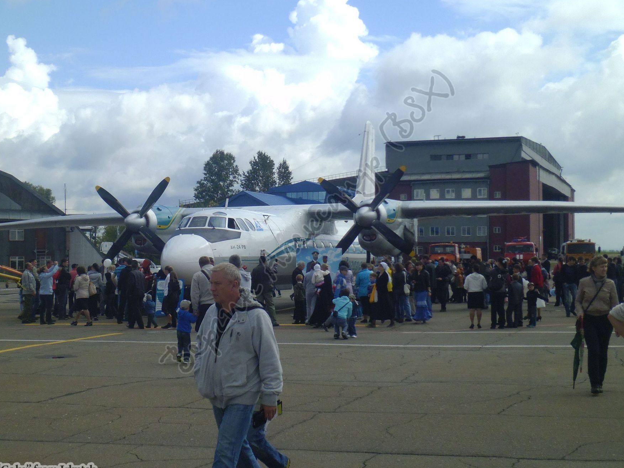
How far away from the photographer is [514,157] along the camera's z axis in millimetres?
60097

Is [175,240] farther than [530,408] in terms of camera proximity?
Yes

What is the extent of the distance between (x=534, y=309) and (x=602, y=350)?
7752 mm

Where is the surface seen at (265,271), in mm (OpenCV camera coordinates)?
(-1147, 930, 15749)

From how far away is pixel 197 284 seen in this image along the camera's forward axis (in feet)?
30.7

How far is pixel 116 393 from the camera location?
26.6 feet

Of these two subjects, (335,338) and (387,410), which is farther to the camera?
(335,338)

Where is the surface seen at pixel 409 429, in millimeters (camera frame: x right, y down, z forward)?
(952, 1908, 6263)

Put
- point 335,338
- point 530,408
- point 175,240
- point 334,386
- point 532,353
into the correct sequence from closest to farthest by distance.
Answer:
point 530,408 < point 334,386 < point 532,353 < point 335,338 < point 175,240

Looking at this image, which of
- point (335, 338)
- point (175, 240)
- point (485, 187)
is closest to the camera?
point (335, 338)

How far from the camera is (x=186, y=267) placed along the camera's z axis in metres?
16.2

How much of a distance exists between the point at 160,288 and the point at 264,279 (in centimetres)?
357

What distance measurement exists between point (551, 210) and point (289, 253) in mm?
10225

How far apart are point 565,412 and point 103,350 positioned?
8429mm

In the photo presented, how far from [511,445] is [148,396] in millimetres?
4425

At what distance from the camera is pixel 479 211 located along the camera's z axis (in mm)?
24566

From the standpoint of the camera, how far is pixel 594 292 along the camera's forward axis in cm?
772

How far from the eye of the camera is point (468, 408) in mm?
7062

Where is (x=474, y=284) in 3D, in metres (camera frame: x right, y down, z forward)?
(3.91, 1.20, 15.37)

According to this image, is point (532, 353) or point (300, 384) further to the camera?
point (532, 353)

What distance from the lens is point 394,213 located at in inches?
964

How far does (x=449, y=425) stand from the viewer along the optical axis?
6.37 m

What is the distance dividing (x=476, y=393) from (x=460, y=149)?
5590 cm
